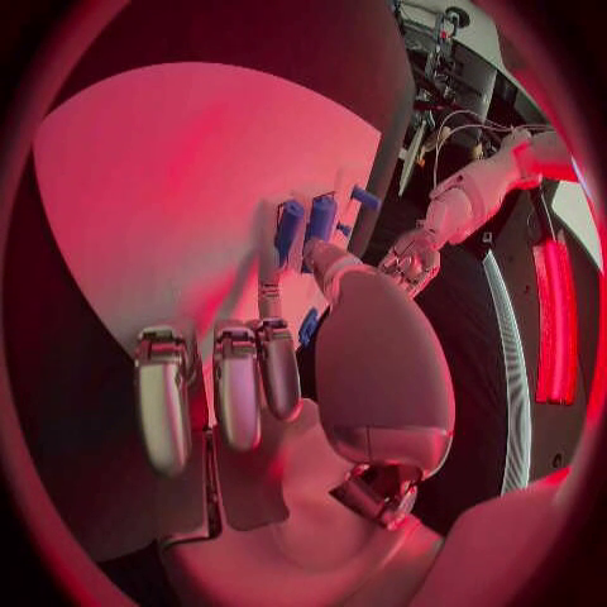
camera range gap the surface at column 219, row 276 over the surface at column 176, row 221 = 0.043 metres.
farther object (the surface at column 301, row 305 | the surface at column 269, row 191) = The surface at column 301, row 305.
range to the surface at column 196, row 190 = 0.071 metres.
the surface at column 166, row 258 range from camera = 0.073 metres.
camera-to-surface at column 183, row 244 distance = 0.080 metres.
3D distance between the surface at column 196, row 190 and the surface at column 219, row 276 = 0.052 metres.
